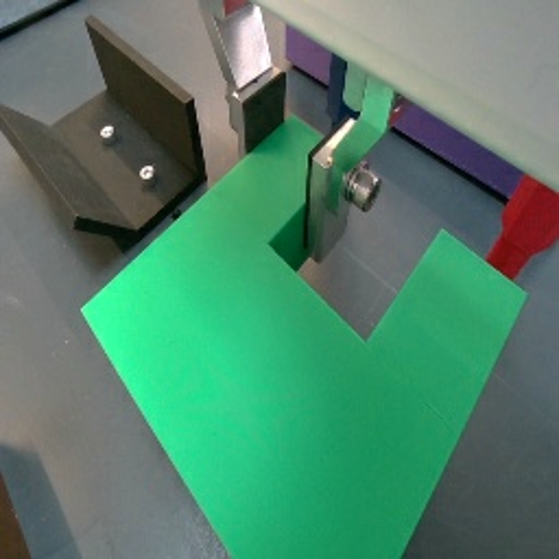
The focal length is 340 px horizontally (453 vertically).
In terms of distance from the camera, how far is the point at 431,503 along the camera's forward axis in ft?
0.491

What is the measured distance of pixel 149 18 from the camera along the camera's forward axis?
13.59 inches

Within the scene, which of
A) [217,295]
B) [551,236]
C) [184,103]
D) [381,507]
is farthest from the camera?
[184,103]

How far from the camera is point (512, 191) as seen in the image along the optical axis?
21.6 cm

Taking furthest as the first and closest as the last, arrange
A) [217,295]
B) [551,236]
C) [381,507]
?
[551,236]
[217,295]
[381,507]

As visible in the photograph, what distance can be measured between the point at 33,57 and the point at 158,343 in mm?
329

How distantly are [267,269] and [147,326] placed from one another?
0.141ft

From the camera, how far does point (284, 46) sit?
1.032 feet

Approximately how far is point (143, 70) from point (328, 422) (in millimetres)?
204

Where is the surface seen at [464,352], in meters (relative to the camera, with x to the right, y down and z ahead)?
(0.059, 0.017, 0.105)

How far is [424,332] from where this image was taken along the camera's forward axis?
10.9cm

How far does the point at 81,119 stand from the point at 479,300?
0.284m

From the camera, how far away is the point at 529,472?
0.506 ft

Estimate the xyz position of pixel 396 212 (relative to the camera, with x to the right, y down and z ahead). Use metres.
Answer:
(0.081, -0.033, 0.224)

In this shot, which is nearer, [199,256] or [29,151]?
[199,256]

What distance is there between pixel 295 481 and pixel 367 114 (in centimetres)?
9.0

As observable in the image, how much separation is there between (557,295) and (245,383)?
0.640 feet

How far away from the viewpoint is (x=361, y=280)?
7.92 inches

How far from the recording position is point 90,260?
21.2 cm

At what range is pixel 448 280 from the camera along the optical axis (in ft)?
0.383

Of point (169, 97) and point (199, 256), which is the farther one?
point (169, 97)

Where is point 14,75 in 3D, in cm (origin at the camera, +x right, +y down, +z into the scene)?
(-23.4, -13.8, 30.5)

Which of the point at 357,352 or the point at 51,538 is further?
the point at 51,538
